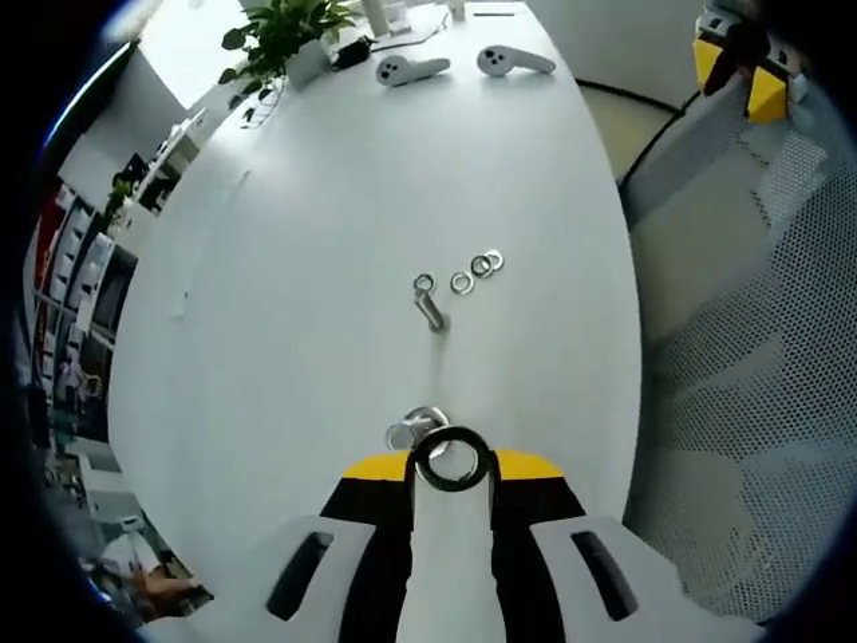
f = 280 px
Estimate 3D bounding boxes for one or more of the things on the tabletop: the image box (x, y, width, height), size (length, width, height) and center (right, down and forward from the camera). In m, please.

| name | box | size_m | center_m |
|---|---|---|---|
| silver metal bolt | [414, 289, 32, 45] | [0.010, 0.008, 0.061] | [0.003, -0.004, 0.196] |

